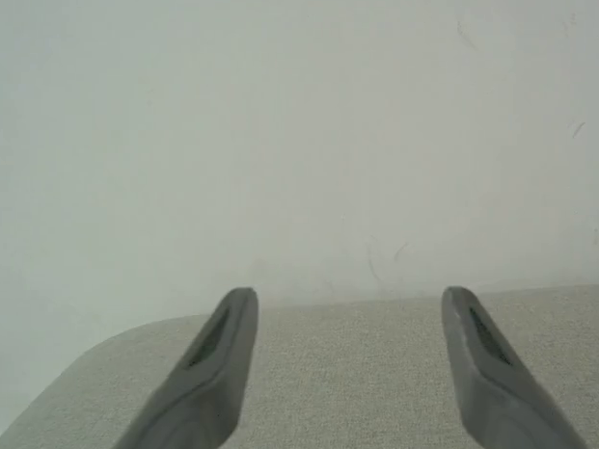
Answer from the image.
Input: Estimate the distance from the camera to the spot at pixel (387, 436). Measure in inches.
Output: 10.7
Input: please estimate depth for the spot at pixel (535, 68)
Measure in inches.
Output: 18.0
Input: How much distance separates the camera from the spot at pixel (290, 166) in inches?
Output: 21.8
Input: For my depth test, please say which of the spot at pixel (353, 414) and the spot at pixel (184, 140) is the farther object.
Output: spot at pixel (184, 140)
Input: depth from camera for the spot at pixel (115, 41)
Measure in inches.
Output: 21.2
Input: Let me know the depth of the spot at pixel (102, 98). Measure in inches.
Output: 22.4
